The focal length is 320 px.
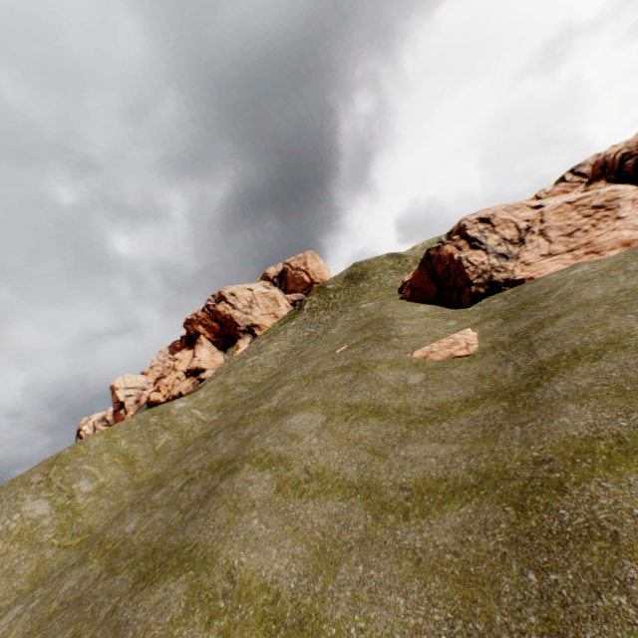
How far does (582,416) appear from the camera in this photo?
20.0ft

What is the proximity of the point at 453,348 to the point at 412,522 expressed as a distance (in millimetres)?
8454

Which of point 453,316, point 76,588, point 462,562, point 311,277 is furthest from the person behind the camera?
point 311,277

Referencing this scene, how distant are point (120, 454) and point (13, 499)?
15.4ft

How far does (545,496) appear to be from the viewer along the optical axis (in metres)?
5.17

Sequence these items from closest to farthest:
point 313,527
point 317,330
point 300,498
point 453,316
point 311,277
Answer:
point 313,527 → point 300,498 → point 453,316 → point 317,330 → point 311,277

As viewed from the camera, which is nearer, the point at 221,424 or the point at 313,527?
the point at 313,527

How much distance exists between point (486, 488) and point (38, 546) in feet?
59.0

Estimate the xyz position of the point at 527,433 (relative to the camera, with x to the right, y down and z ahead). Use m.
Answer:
(4.41, 2.41, 6.74)

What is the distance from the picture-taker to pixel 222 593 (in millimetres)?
6539

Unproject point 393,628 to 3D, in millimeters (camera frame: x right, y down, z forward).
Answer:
(1134, 4726, 4871)

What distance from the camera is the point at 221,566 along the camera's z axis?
718 cm

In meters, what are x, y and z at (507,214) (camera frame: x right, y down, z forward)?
(12.91, -7.12, 21.80)

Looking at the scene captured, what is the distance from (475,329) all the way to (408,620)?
11912 mm

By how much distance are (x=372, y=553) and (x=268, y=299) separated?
47828 millimetres

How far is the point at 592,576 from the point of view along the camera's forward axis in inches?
153

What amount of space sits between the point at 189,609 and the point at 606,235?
20088 millimetres

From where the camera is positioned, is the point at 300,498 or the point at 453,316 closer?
the point at 300,498

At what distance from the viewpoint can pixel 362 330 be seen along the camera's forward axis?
21.7 metres

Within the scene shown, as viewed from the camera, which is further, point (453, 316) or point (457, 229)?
point (457, 229)

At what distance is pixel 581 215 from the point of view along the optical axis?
56.5 ft

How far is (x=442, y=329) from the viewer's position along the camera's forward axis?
16.7 metres

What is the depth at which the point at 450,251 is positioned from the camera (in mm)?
22625
